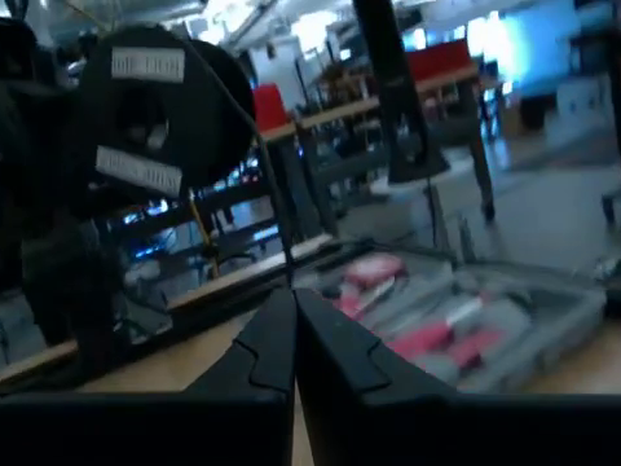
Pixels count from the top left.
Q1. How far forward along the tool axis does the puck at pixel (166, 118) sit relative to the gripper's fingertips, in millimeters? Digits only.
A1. 76

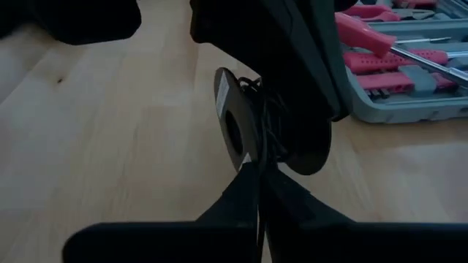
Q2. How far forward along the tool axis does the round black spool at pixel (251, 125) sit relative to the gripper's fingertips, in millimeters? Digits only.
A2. 8

